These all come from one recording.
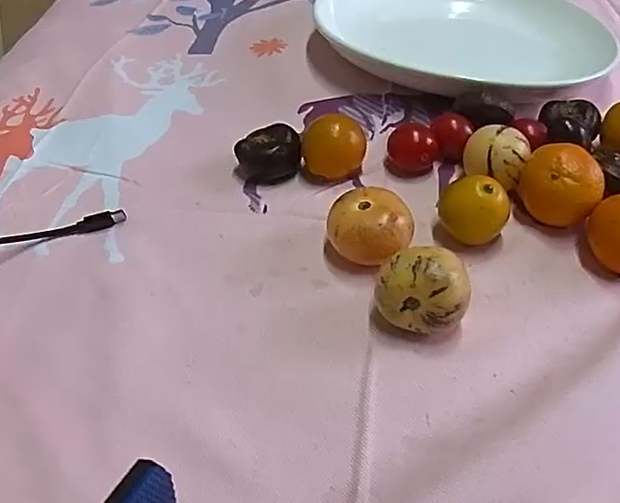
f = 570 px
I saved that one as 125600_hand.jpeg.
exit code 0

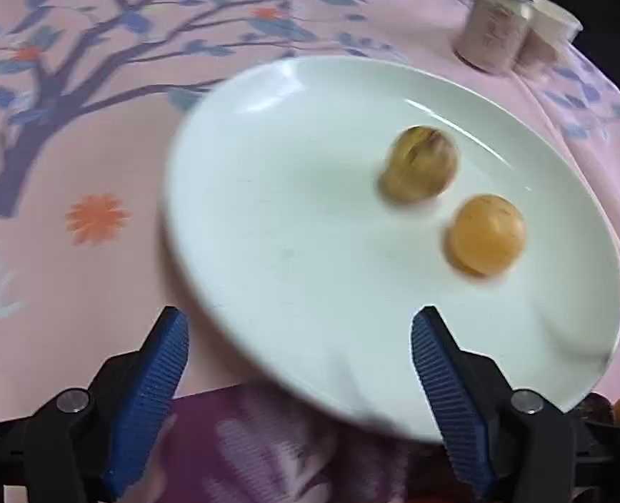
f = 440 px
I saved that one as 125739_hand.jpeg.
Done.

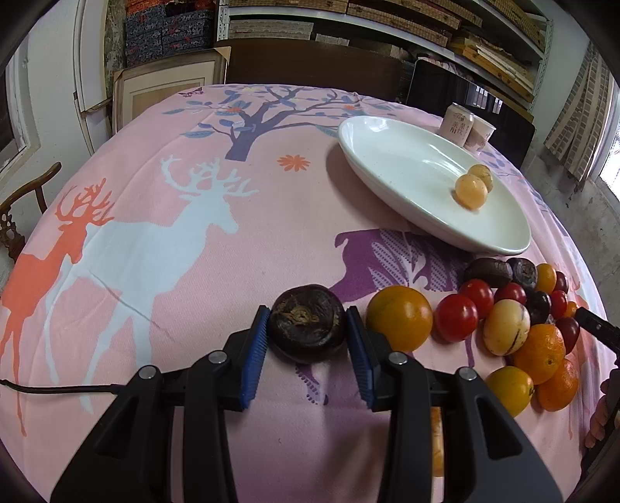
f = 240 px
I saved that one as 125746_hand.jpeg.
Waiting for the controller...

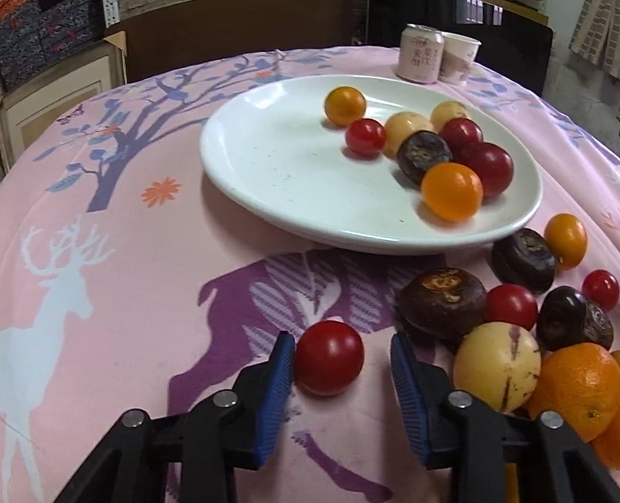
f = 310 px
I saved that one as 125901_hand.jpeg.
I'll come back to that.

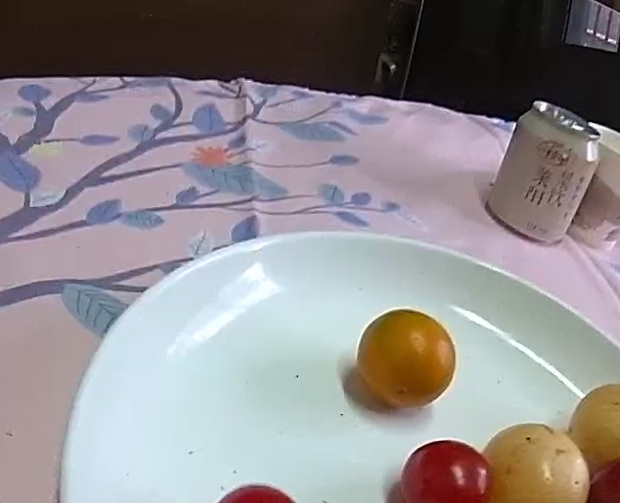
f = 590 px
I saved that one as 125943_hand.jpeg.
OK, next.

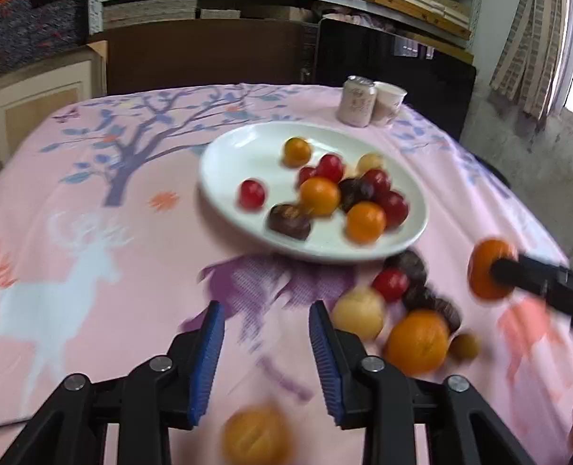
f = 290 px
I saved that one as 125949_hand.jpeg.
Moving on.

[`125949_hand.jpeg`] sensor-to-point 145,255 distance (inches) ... 9.4
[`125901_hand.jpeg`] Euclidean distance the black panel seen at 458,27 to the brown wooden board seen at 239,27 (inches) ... 73.9
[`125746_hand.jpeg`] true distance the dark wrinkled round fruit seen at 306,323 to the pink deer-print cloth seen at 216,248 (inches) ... 3.3
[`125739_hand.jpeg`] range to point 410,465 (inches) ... 6.5
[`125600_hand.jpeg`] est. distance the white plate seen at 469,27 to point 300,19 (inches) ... 6.2
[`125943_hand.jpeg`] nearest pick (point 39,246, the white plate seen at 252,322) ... white plate seen at 252,322
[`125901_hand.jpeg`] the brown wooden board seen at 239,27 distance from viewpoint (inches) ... 34.0
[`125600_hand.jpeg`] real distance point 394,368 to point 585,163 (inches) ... 6.0
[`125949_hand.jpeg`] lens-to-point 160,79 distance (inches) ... 38.3
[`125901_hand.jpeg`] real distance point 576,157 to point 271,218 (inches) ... 14.1
